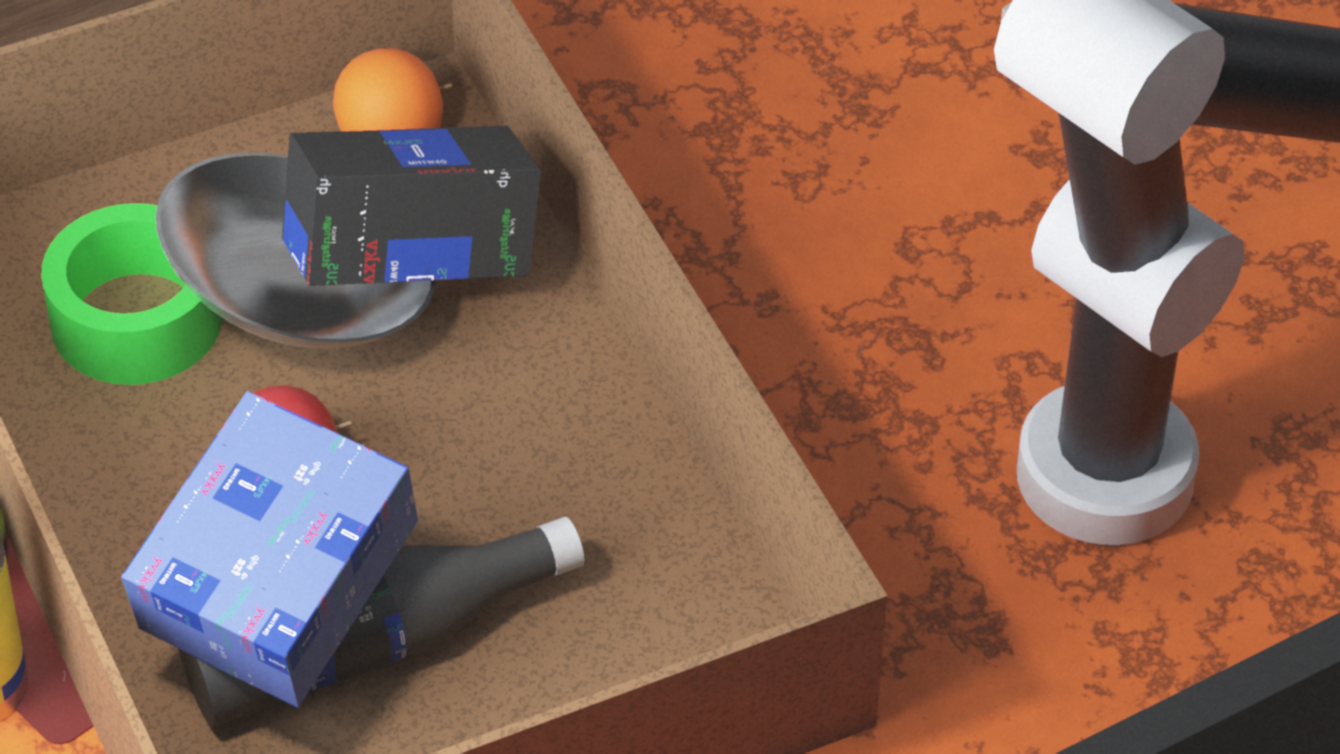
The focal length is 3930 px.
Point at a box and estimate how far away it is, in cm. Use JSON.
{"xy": [410, 205], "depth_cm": 231.4}
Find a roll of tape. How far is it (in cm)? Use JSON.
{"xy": [115, 335], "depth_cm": 233.3}
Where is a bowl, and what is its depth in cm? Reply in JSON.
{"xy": [255, 264], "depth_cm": 237.3}
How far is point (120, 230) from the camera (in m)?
2.393
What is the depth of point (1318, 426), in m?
2.358
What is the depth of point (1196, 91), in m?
2.010
